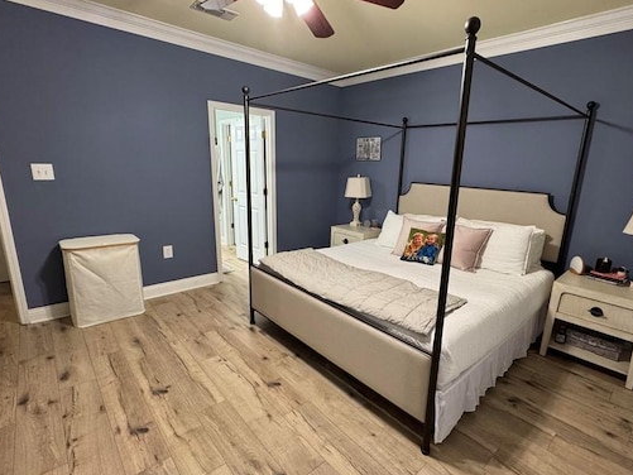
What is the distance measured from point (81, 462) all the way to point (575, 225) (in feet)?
11.5

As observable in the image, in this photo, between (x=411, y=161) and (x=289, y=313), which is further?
(x=411, y=161)

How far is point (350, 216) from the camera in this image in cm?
456

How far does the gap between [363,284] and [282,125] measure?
2.70 m

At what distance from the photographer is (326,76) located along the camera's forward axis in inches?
169

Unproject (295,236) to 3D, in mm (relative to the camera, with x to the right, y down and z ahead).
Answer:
(-257, 0, 4484)

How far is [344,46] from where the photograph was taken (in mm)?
3203

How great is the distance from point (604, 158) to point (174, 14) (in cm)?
364

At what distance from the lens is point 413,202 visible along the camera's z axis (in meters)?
3.52

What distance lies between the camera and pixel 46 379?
222 cm

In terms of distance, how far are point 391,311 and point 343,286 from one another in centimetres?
45

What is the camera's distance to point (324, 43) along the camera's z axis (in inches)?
126

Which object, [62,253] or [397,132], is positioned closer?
[62,253]

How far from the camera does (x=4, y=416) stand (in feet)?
6.26

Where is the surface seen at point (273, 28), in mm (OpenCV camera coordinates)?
(-353, -1844, 2939)

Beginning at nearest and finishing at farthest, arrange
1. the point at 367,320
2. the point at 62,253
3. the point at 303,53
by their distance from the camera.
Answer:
1. the point at 367,320
2. the point at 62,253
3. the point at 303,53

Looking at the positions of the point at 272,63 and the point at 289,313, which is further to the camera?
the point at 272,63

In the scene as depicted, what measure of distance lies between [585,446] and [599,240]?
1581 millimetres

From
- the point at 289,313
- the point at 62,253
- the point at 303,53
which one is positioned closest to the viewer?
the point at 289,313

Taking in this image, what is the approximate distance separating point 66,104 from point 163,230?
4.16 ft

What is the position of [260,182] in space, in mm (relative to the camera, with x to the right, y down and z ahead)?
(-687, -708, 4319)

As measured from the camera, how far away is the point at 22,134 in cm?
274

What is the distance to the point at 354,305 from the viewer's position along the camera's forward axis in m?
1.87
